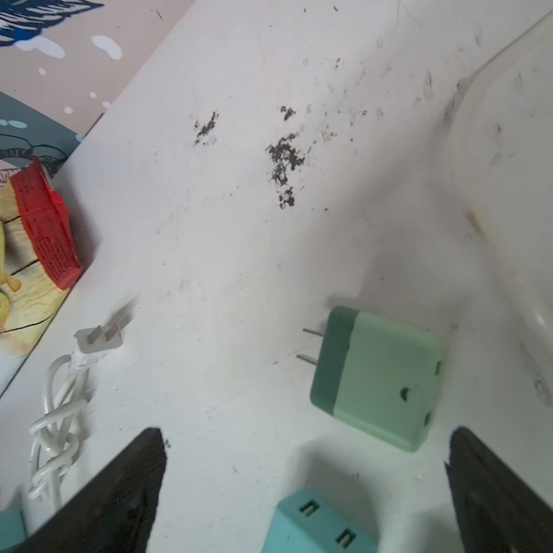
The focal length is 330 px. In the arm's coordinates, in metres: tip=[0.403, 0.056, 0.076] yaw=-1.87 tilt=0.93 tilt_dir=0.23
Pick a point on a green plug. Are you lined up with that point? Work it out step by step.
Green plug: pixel (377, 376)
Spot straight below the gripper: (357, 424)
Error right in the image: about 0.010 m
Error up in the image: about 0.016 m
Image right, in the arm's axes = (cos(yaw), sin(yaw)) = (cos(-1.87), sin(-1.87)) = (-0.295, -0.956)
Image up, in the arm's axes = (-sin(yaw), cos(yaw)) = (0.956, -0.295)
Move = error right * image right + error up * image up = 0.010 * (-0.295, -0.956) + 0.016 * (0.956, -0.295) = (0.012, -0.014) m
Target = tip + move = (0.403, 0.056) + (0.012, -0.014) = (0.415, 0.042) m
Length of the move = sqrt(0.012^2 + (-0.014)^2) = 0.018 m
Lined up (within 0.02 m)? 0.018 < 0.02, so yes
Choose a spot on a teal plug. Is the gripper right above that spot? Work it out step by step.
Teal plug: pixel (309, 527)
Spot straight below the gripper: (357, 424)
Error right in the image: about -0.024 m
Error up in the image: about -0.038 m
Image right, in the arm's axes = (cos(yaw), sin(yaw)) = (cos(-1.87), sin(-1.87)) = (-0.295, -0.956)
Image up, in the arm's axes = (-sin(yaw), cos(yaw)) = (0.956, -0.295)
Move = error right * image right + error up * image up = -0.024 * (-0.295, -0.956) + (-0.038) * (0.956, -0.295) = (-0.029, 0.034) m
Target = tip + move = (0.403, 0.056) + (-0.029, 0.034) = (0.374, 0.090) m
Length of the move = sqrt((-0.029)^2 + 0.034^2) = 0.045 m
Lined up (within 0.02 m)? 0.045 >= 0.02, so no
